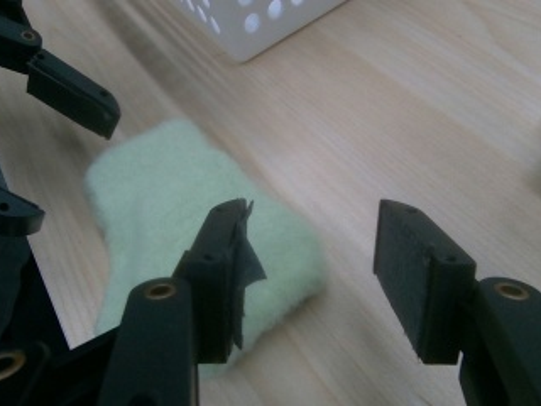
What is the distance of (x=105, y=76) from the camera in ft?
0.747

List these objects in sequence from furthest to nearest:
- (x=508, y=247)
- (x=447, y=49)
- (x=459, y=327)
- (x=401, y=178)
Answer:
(x=447, y=49), (x=401, y=178), (x=508, y=247), (x=459, y=327)

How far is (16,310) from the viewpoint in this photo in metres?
0.246

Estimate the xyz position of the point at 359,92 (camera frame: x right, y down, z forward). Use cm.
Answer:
(4.5, -5.6, 18.5)

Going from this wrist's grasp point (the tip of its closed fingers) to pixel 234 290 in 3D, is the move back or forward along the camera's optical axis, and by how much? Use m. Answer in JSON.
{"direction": "back", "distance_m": 0.033}

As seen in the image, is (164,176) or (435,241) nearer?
(435,241)

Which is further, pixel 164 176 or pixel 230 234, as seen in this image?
pixel 164 176

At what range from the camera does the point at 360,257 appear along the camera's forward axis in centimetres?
14.4

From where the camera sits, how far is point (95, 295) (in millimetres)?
158

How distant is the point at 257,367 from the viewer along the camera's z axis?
131 millimetres

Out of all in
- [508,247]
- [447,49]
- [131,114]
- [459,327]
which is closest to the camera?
[459,327]

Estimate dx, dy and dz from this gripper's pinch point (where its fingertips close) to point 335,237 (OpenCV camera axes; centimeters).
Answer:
(1.5, 0.8, 3.8)

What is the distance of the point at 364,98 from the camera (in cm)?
18.2

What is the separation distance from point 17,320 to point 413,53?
0.292 metres

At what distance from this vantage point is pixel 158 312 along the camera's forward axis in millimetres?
61

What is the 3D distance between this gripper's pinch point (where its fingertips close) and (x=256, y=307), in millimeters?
33

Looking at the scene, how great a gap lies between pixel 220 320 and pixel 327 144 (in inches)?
4.66

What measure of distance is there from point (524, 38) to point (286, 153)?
0.444 feet

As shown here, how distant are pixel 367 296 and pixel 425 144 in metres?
0.075

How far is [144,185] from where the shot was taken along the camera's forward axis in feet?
0.507

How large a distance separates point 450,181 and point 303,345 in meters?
0.090

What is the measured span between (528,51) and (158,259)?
19.7cm

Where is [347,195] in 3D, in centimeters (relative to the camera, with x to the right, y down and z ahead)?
(3.3, -0.3, 15.8)

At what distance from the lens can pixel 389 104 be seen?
0.177m

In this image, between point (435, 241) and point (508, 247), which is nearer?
point (435, 241)

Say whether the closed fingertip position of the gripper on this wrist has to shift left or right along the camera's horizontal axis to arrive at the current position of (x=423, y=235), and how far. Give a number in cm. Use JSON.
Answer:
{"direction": "right", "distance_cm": 2.2}

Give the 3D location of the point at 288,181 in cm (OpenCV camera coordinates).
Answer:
(0.8, -1.0, 16.7)
